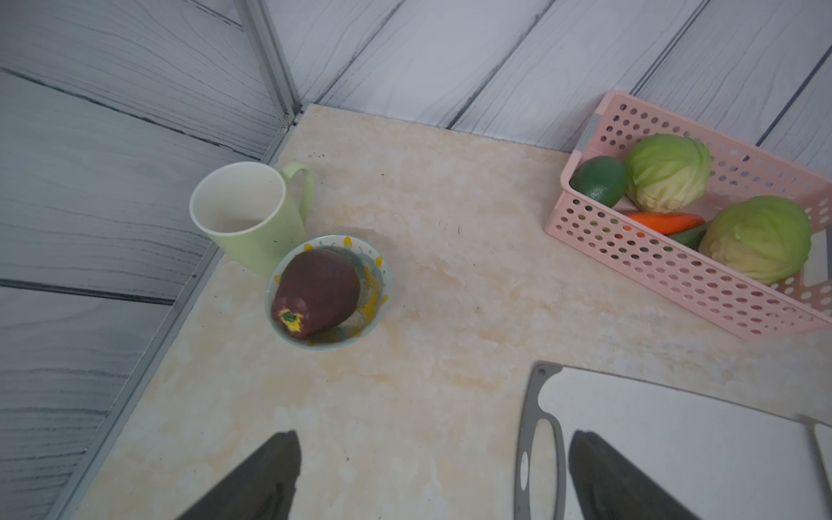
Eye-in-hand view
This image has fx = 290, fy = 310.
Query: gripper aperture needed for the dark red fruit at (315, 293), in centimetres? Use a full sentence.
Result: The dark red fruit at (315, 293) measures 7.5 centimetres across.
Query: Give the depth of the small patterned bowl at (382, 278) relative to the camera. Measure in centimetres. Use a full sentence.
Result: The z-distance from the camera to the small patterned bowl at (382, 278) is 29.8 centimetres.
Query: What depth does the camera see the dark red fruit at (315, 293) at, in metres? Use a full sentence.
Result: Seen from the camera, the dark red fruit at (315, 293) lies at a depth of 0.257 metres.
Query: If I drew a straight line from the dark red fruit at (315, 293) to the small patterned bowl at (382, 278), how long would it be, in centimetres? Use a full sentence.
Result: Going straight from the dark red fruit at (315, 293) to the small patterned bowl at (382, 278) covers 6.9 centimetres.
